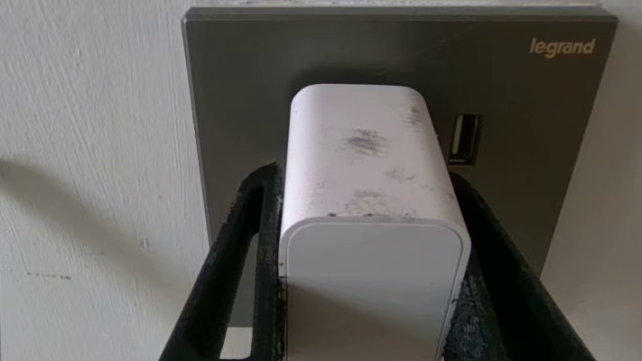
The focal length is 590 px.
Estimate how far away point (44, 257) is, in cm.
17.1
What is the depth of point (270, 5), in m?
0.12
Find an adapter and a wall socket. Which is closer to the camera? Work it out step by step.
Adapter: pixel (372, 273), depth ≈ 9.8 cm
Wall socket: pixel (395, 58), depth ≈ 12.2 cm
Comparison: 9.8 < 12.2
Closer: adapter
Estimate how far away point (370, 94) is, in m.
0.12
